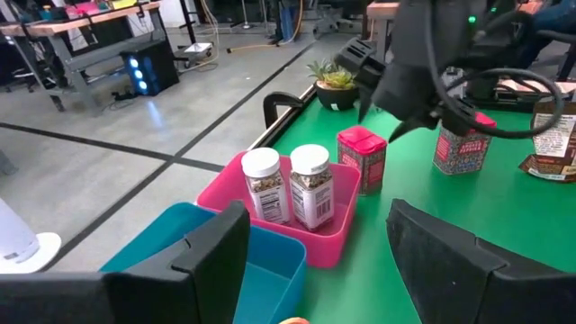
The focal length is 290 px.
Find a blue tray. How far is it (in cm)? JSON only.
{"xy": [271, 292], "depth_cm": 33.3}
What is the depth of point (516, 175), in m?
0.449
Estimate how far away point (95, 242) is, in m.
1.628
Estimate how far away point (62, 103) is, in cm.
347.0
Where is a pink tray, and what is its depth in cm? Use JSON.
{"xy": [227, 189], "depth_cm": 42.0}
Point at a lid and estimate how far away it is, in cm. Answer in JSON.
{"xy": [309, 156], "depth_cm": 35.7}
